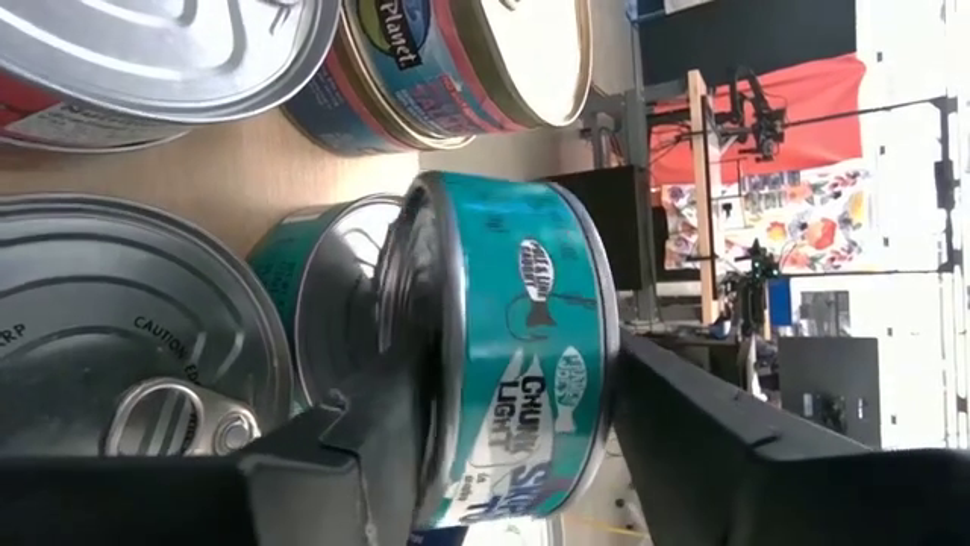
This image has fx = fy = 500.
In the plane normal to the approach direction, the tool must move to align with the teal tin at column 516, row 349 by 0.004 m to the left and 0.012 m up.
